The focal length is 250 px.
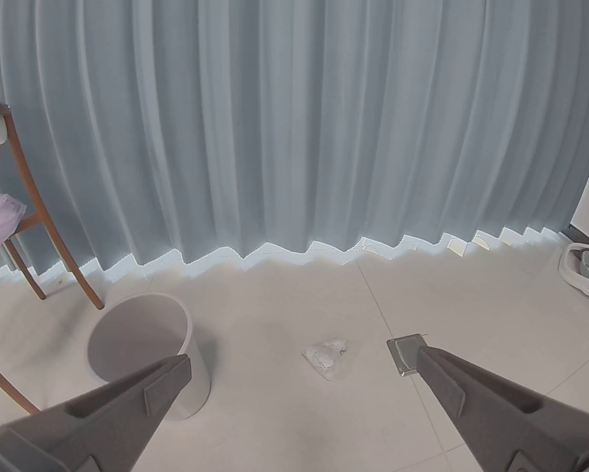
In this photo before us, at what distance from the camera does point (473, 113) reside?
62.6cm

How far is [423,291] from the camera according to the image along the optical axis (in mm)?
757

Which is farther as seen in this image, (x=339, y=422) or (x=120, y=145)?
(x=120, y=145)

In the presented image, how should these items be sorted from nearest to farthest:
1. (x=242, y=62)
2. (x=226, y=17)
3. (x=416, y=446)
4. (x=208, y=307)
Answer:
1. (x=416, y=446)
2. (x=226, y=17)
3. (x=242, y=62)
4. (x=208, y=307)

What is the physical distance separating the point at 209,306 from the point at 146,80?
2.205ft

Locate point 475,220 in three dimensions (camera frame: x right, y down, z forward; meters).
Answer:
(0.729, -0.064, 0.851)

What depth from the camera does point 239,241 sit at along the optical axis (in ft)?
2.835

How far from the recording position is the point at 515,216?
2.927ft

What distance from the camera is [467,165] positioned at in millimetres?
740

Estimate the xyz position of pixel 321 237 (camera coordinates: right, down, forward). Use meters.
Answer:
(0.102, 0.005, 0.921)

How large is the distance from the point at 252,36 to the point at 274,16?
0.082 m

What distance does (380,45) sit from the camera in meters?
0.568

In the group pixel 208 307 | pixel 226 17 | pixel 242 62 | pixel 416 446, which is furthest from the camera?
pixel 208 307

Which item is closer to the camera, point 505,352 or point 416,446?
point 416,446

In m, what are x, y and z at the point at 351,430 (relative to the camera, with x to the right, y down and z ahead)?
(0.117, 0.411, 0.430)

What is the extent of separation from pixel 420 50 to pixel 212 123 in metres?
0.658

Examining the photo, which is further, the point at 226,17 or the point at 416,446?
the point at 226,17

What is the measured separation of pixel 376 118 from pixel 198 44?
57.0 centimetres

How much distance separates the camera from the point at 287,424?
45.1cm

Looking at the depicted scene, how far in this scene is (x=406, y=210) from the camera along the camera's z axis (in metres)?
0.845

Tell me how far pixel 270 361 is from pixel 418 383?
0.371m

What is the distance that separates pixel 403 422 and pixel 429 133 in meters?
0.820

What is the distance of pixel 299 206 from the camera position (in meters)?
0.816
